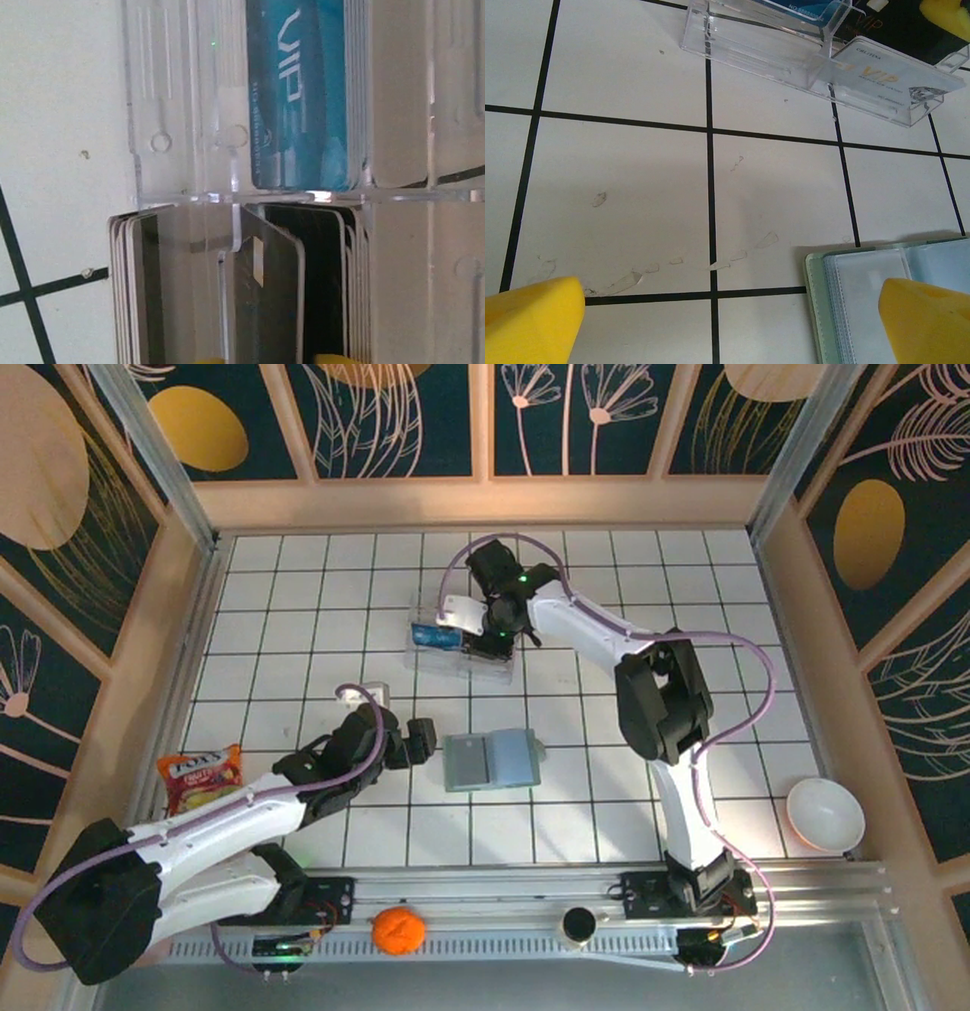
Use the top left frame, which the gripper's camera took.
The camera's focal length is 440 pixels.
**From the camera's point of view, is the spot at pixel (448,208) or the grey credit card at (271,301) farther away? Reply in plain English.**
The spot at pixel (448,208), it's more distant.

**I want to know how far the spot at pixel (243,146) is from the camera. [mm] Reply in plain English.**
About 161 mm.

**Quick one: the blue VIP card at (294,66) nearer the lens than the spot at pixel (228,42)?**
yes

